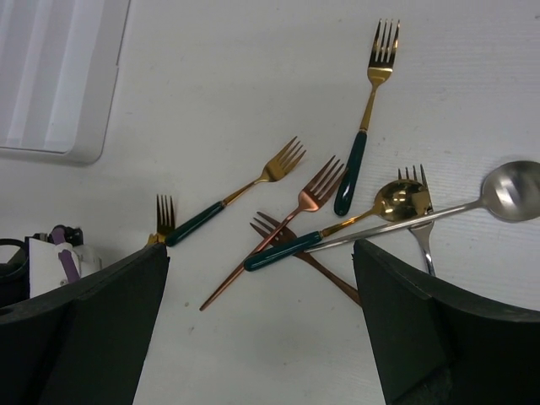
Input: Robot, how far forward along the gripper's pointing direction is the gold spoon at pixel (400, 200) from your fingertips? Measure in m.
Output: approx. 0.103 m
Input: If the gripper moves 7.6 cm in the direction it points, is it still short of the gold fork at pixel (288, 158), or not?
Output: yes
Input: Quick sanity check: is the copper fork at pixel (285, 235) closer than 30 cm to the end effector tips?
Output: yes
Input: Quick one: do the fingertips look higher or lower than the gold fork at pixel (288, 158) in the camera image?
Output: lower
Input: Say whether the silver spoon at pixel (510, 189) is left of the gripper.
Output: no
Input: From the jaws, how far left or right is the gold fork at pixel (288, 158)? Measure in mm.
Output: right: 23 mm
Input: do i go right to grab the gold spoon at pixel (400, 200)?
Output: yes
